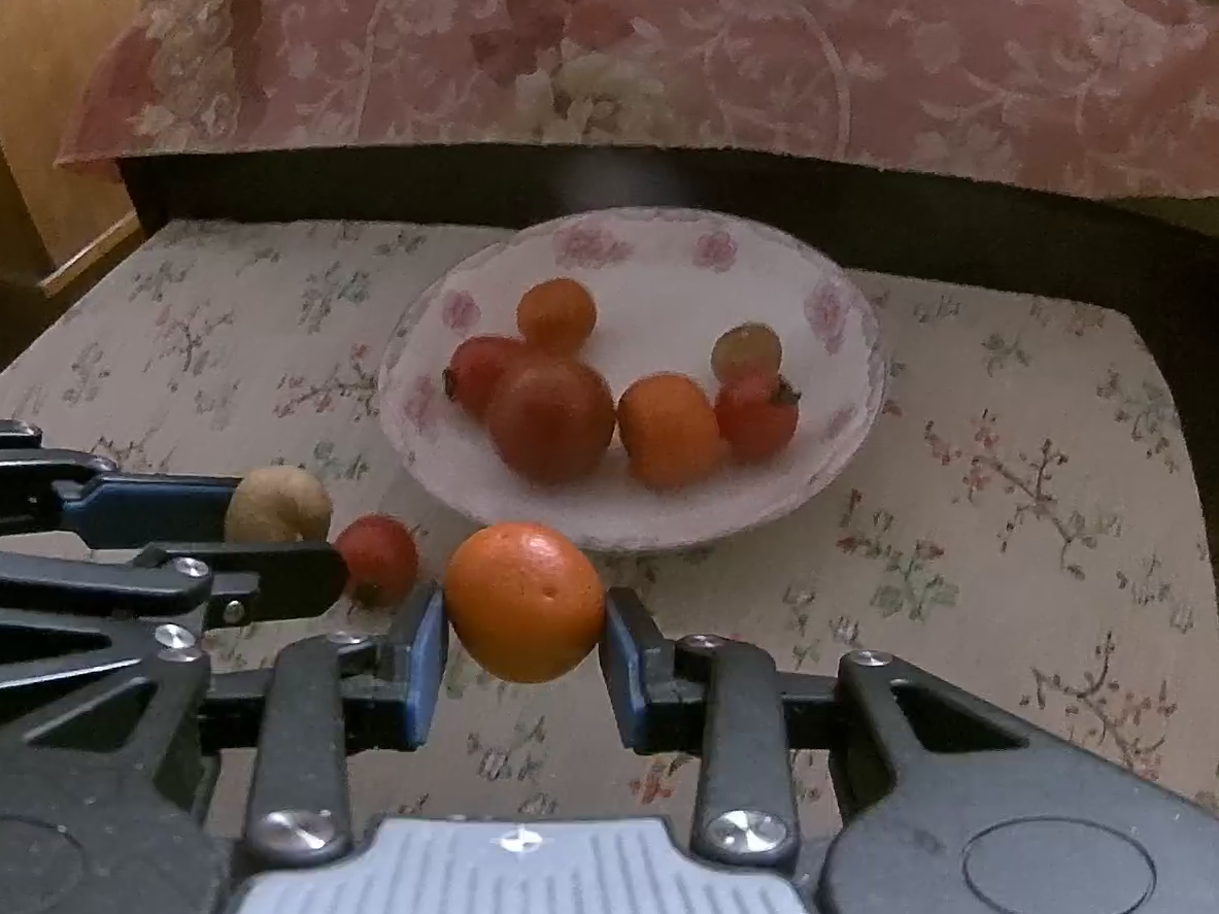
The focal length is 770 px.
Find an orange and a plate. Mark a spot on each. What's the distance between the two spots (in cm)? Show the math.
Orange: at (520, 590), depth ≈ 13.4 cm
Plate: at (675, 278), depth ≈ 32.3 cm
Gap across the image ≈ 11.4 cm
Depth gap = 32.3 - 13.4 = 18.9 cm
Distance = √(gap across the image² + depth gap²) = √(11.4² + 18.9²) = 22.1 cm
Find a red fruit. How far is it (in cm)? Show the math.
Pixel: (755, 409)
Edges: (722, 433), (798, 394)
Span in pixels = √((798 - 722)² + (433 - 394)²) = 85 px
True span ≈ 2.8 cm
Distance = focal length × true span / span in pixels = 770 × 2.8 / 85 = 25.4 cm
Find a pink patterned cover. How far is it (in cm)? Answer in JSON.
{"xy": [796, 28], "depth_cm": 27.7}
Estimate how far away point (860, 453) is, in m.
0.254
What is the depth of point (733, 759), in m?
0.069
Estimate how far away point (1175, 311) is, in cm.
25.6
